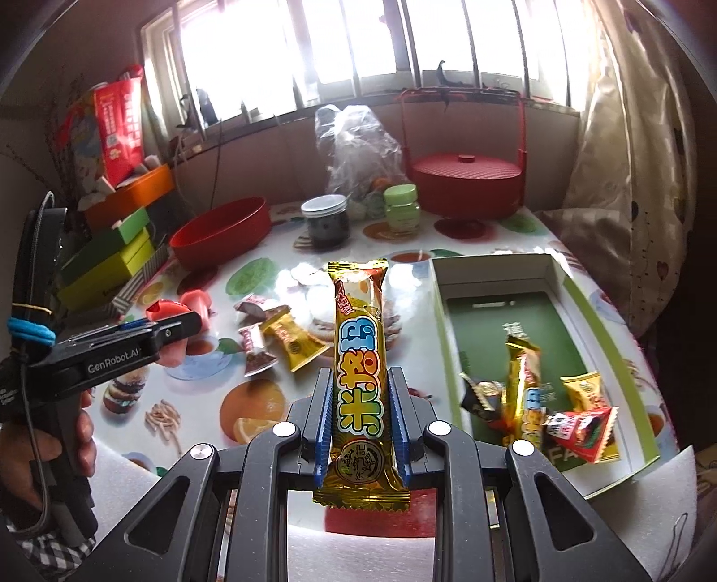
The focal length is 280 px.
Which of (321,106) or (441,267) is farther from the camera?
(321,106)

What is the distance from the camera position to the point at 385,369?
11.3 centimetres

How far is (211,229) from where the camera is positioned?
56.2 centimetres

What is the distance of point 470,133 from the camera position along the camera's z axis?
1.645 ft

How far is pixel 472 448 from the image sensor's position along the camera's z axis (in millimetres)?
66

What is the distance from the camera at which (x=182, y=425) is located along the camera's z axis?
207mm

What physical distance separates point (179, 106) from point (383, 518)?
990 mm

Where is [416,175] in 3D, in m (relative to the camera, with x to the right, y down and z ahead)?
(0.103, -0.226, 0.437)

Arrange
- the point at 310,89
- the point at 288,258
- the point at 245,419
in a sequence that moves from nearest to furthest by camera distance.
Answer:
1. the point at 245,419
2. the point at 288,258
3. the point at 310,89

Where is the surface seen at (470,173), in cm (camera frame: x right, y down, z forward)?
(18.4, -21.4, 38.5)

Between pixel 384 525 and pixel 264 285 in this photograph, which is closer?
pixel 384 525

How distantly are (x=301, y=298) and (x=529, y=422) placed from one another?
0.872 ft

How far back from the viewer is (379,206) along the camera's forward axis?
1.501ft

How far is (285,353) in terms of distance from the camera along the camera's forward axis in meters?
0.25

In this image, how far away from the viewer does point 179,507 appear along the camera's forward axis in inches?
1.84

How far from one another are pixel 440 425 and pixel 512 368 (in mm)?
145

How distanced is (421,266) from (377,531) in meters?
0.29
